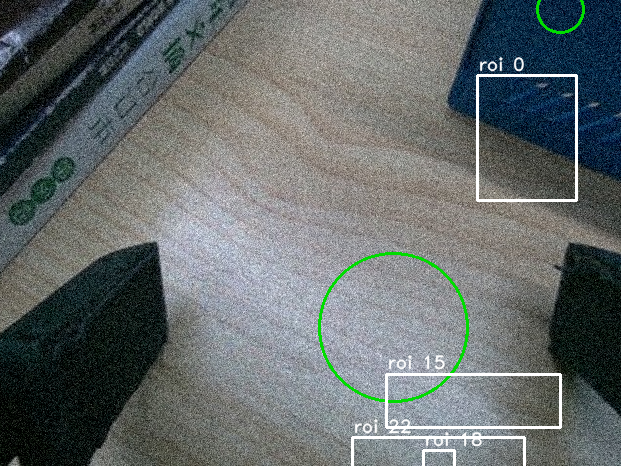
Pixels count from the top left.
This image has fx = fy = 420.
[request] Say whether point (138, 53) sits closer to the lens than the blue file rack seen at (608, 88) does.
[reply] No
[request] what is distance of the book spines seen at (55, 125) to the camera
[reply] 103 millimeters
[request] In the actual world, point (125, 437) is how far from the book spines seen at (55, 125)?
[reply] 74 millimeters
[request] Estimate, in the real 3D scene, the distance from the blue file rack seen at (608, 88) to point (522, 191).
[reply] 31 millimeters
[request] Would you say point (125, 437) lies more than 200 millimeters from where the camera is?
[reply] No
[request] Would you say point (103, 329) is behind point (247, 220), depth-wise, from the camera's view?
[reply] No
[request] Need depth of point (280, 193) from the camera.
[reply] 116 millimeters
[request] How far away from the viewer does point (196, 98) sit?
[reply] 133 millimeters
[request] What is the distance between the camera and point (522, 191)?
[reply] 114 millimeters
